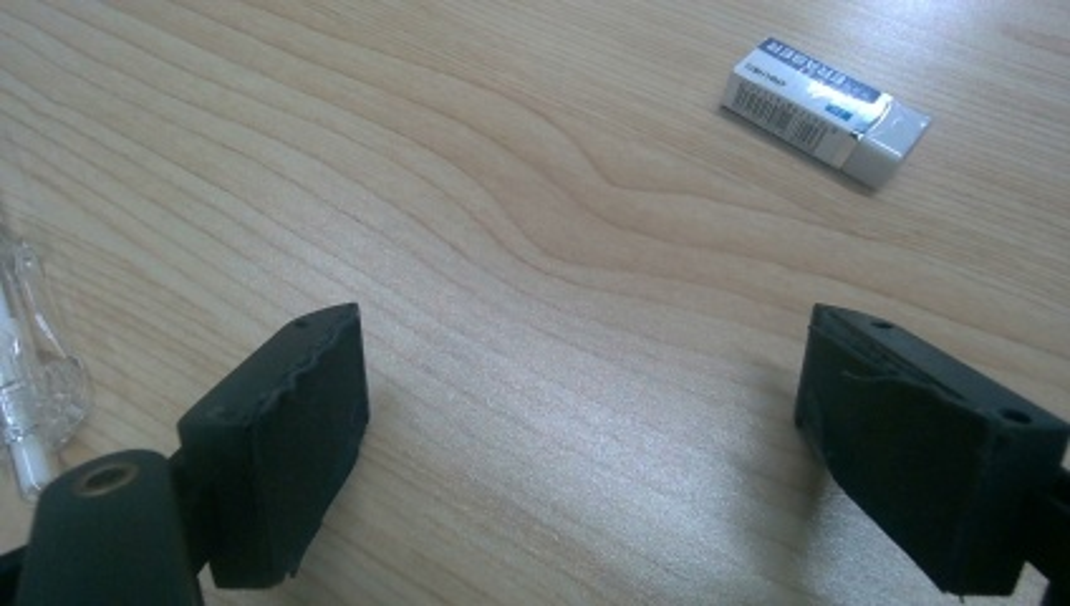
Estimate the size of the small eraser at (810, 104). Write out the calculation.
Actual span ≈ 4.3 cm
Endpoints: (738, 66), (908, 156)
Span in pixels = sqrt((908 - 738)^2 + (156 - 66)^2) = 192 px
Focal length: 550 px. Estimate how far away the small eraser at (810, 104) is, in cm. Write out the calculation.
Distance from the camera = focal length * actual span / span in pixels = 550 * 4.3 / 192 = 12.3 cm
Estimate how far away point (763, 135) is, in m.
0.136
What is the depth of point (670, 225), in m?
0.123
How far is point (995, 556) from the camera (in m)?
0.061
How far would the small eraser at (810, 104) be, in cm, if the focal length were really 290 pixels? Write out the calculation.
Distance from the camera = focal length * actual span / span in pixels = 290 * 4.3 / 192 = 6.5 cm
